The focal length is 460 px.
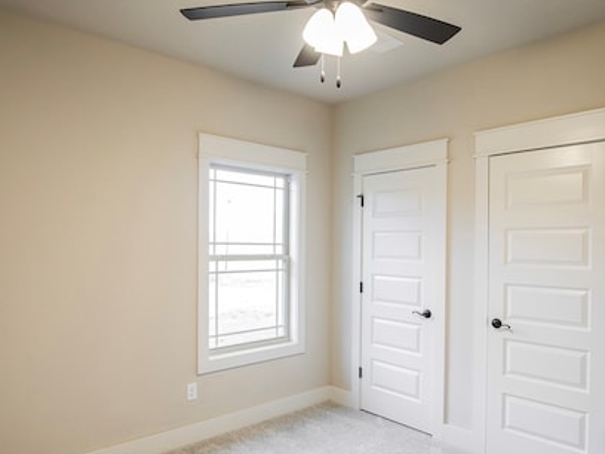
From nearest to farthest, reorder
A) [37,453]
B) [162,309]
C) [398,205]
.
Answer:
[37,453] < [162,309] < [398,205]

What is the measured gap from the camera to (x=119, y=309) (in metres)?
2.95

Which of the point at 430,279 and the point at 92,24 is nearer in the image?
the point at 92,24

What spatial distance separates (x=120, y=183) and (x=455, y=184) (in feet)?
7.76

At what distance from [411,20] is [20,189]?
7.46 feet

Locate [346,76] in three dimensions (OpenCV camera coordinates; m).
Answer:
(0.33, -1.15, 3.59)

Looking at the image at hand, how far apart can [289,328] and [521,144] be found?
2.34 m

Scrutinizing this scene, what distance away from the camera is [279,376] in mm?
3838

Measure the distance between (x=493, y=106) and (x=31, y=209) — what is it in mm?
3056

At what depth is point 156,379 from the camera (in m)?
3.10

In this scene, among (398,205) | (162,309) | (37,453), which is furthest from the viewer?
(398,205)

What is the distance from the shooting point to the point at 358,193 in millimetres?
4076

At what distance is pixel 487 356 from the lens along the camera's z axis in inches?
125

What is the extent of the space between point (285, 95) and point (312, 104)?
322mm

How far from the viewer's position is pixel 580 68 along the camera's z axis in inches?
113

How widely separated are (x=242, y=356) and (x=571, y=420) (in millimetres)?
2275

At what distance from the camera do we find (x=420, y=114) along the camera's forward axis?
366 centimetres

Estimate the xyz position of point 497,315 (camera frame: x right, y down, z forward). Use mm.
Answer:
(1325, 606, 3126)

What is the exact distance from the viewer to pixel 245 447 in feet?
10.4

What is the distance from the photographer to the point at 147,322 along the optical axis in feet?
10.1

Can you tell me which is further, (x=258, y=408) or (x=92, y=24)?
(x=258, y=408)

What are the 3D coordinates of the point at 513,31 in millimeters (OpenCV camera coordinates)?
(1287, -1185, 2888)

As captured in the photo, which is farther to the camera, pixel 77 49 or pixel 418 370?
pixel 418 370
